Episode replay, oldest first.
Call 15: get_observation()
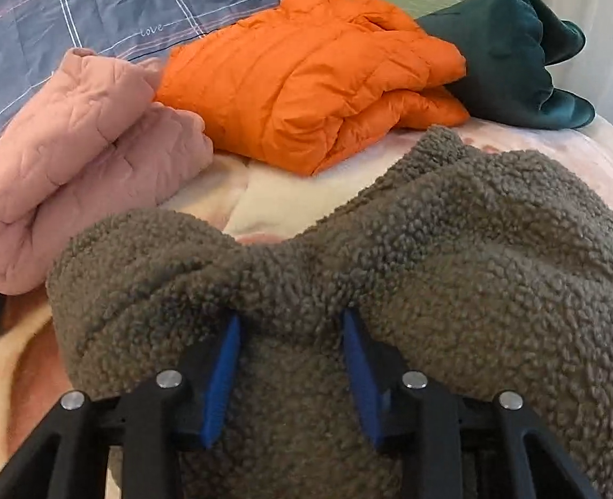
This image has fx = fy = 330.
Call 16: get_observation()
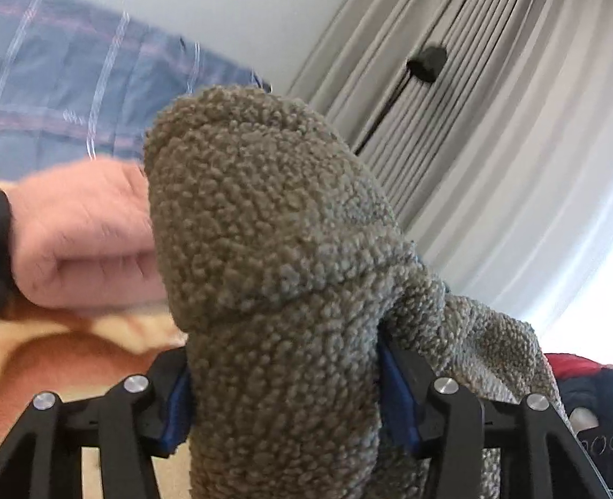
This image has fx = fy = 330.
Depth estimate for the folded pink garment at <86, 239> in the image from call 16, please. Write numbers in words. two hundred sixty-nine millimetres
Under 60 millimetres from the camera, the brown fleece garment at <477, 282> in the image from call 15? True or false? false
